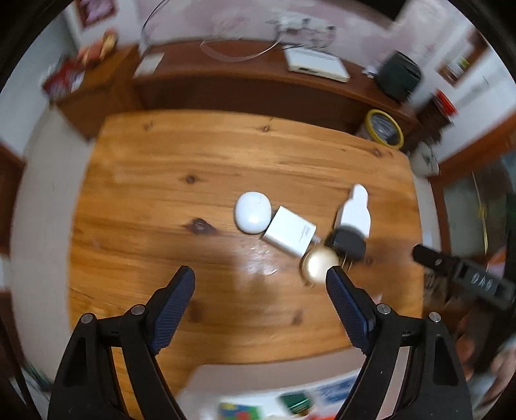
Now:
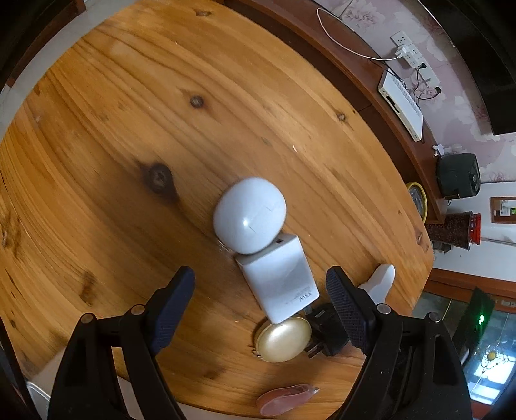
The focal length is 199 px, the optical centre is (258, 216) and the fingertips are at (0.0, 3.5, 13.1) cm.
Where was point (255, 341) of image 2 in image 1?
[305, 279]
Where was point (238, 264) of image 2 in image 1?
[263, 239]
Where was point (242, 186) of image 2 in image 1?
[238, 202]
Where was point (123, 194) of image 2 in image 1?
[186, 245]
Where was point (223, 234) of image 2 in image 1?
[246, 230]
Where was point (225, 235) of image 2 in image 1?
[247, 229]
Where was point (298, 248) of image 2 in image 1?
[283, 211]
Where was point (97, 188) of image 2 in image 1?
[169, 252]
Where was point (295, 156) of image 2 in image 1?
[256, 170]
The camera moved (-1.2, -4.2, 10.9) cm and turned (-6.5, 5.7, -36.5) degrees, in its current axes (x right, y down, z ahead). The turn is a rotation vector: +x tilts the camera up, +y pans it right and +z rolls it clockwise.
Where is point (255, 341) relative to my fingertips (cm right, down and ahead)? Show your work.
Match in image 1: (305, 279)
Lens distortion: too large to triangulate
Depth by eye ≈ 14.5 cm
Right of the camera ≈ -0.3 cm
Down from the camera ≈ 10.6 cm
Offset = (right, down, depth) − fingertips = (-0.3, 10.6, 14.5) − (0.0, 3.5, 13.1) = (-0.3, 7.1, 1.4) cm
Would the fingertips close on that exact spot? no
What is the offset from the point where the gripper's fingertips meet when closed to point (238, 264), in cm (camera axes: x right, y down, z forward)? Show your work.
Match in image 1: (263, 239)
Lens distortion: small
Corrected for the turn = (263, 239) rotated by (6.5, -5.7, 36.5) degrees = (237, 210)
Shift in y = 210 − 264 = -54 px
Pixels from centre = 210 − 216 = -6 px
Depth = (focal length × move down − pixels from centre × move ahead) / shift = (199 × (-4.2) − (-6) × 10.9) / (-54) = (-835.8 − (-65.4)) / (-54) = -770.4 / (-54) = 14.3 cm
Right of the camera ≈ -1.5 cm
Down from the camera ≈ 3.6 cm
Offset = (right, down, depth) − fingertips = (-1.5, 3.6, 14.3) − (0.0, 3.5, 13.1) = (-1.5, 0.1, 1.2) cm
Would the fingertips close on that exact spot? maybe
